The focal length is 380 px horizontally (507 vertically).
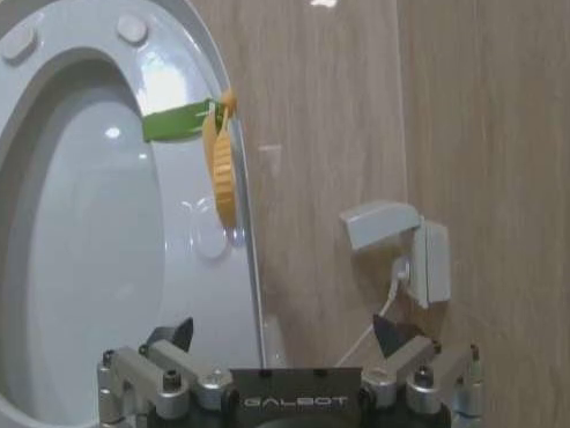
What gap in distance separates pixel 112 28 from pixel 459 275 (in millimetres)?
522

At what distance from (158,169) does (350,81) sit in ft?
1.357

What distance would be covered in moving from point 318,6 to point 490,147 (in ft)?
1.202

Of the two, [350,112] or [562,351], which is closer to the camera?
[562,351]

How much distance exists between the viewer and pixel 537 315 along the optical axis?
0.400 meters

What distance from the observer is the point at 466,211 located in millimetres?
522

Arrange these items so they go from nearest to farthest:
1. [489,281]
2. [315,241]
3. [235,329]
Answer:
1. [235,329]
2. [489,281]
3. [315,241]

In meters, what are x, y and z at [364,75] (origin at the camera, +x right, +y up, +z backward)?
(0.142, 0.187, -0.671)

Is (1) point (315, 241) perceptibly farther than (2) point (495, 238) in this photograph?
Yes

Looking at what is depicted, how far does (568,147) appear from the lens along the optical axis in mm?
347

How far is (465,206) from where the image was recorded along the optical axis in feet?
1.719

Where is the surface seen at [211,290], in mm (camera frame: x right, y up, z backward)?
(-65, -49, -322)

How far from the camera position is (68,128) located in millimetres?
429

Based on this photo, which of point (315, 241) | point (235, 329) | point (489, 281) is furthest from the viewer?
point (315, 241)

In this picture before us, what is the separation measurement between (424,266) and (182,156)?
402 millimetres

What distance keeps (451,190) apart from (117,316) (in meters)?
0.473

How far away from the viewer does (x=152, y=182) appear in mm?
423

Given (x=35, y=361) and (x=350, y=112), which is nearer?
(x=35, y=361)

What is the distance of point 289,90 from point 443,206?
0.297m

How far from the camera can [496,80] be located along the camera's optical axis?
44.1cm

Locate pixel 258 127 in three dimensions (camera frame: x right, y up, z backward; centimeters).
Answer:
(-4.8, 11.7, -66.7)

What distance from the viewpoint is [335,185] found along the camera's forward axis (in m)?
0.660

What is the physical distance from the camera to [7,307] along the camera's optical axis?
0.380 meters
